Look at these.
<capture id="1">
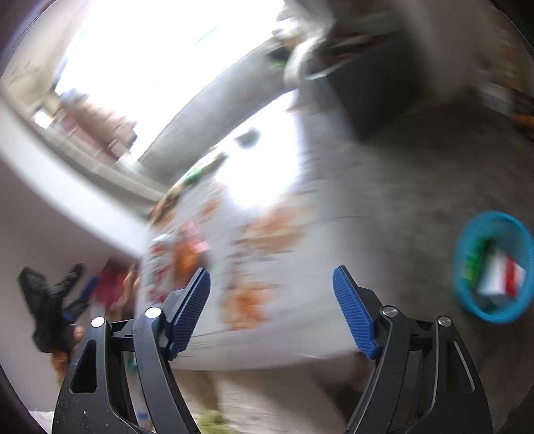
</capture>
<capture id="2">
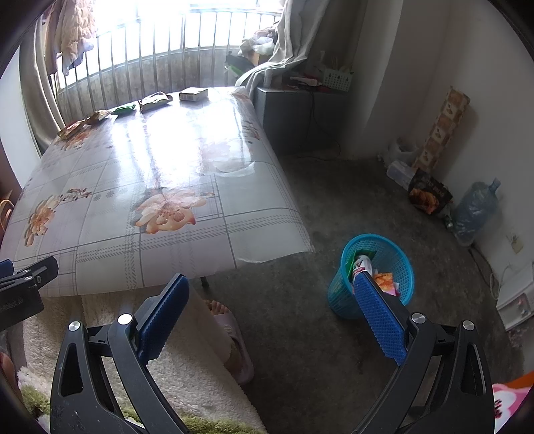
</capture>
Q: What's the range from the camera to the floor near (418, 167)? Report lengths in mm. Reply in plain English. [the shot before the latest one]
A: I'd estimate 656 mm.
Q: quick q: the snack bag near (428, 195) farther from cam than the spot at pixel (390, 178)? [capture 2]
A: no
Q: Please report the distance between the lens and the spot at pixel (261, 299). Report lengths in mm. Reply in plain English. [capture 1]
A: It's 281 mm away.
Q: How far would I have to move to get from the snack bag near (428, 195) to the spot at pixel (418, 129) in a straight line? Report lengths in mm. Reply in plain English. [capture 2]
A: Approximately 643 mm.
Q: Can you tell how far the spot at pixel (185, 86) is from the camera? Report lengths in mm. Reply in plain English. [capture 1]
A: Depth: 1663 mm.
